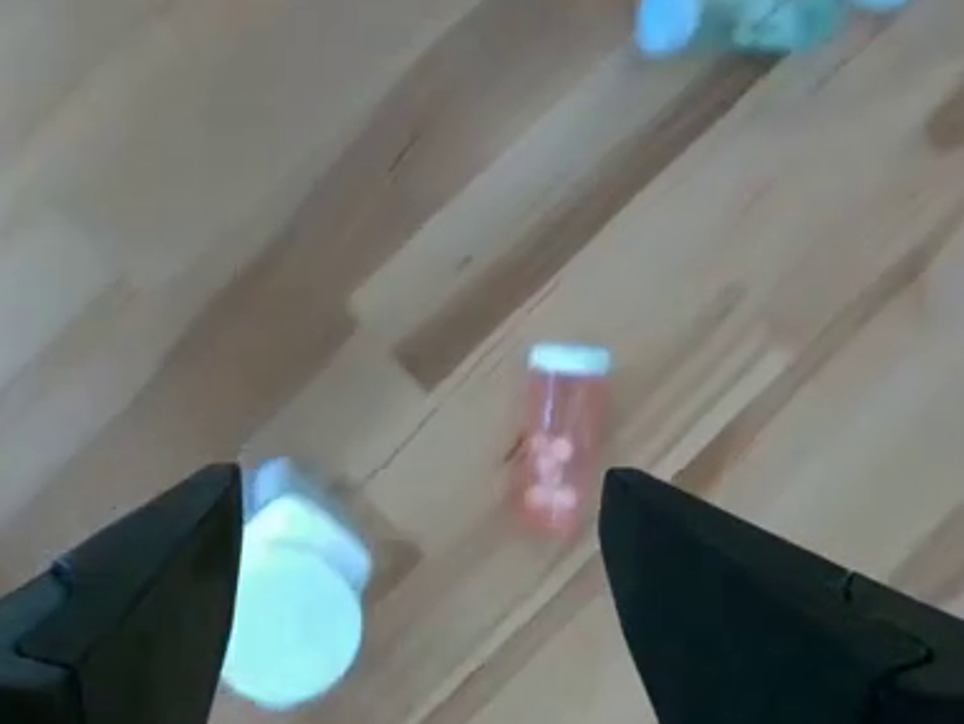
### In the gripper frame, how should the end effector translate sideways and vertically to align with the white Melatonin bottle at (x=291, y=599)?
0.028 m left, then 0.066 m down.

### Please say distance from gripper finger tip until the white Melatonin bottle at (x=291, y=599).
0.101 m.

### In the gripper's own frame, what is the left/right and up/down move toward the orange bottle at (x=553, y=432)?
0.057 m right, then 0.066 m down.

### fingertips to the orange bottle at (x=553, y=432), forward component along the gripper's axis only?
0.169 m.

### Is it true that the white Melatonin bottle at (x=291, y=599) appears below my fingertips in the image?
Yes.

